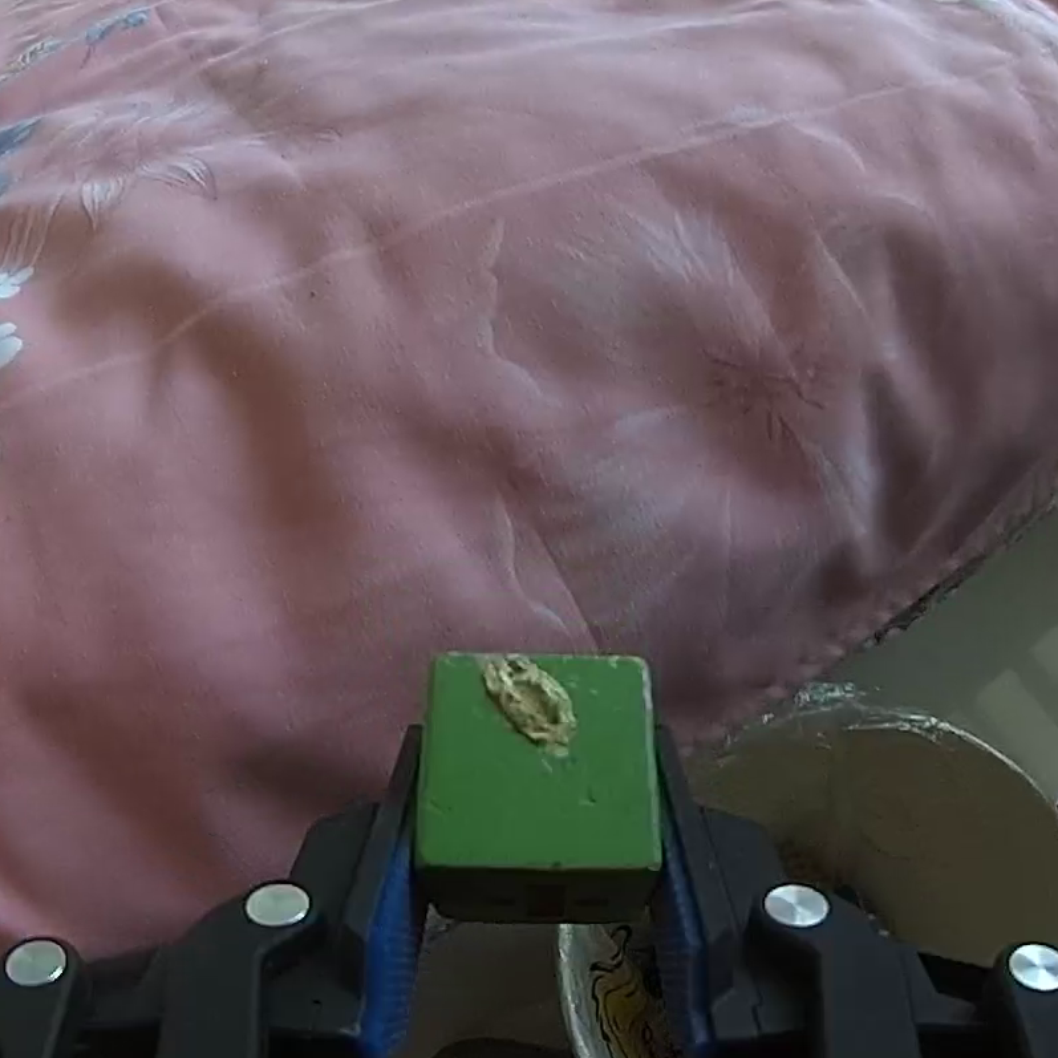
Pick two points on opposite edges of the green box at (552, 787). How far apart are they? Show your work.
Physical size ≈ 2.9 cm
Endpoints: (418, 787), (657, 787)
Size in pixels = 657 - 418 = 239 px
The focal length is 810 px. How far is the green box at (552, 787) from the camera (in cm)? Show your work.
Distance = focal length * physical size / size in pixels = 810 * 2.9 / 239 = 9.8 cm
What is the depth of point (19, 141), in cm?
27.4
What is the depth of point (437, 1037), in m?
0.57
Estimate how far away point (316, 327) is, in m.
0.17
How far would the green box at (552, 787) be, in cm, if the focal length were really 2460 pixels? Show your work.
Distance = focal length * physical size / size in pixels = 2460 * 2.9 / 239 = 29.8 cm
